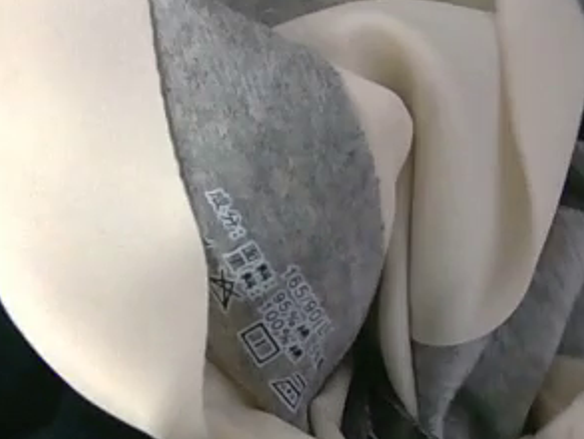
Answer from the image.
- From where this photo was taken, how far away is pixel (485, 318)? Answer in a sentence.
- Pixel (485, 318) is at a depth of 111 mm.
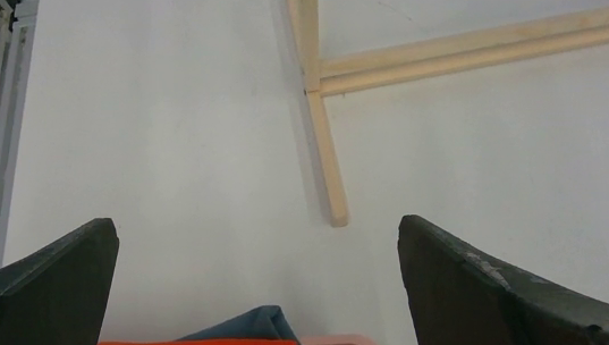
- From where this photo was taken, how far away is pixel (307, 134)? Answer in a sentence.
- Pixel (307, 134) is at a depth of 467 mm.
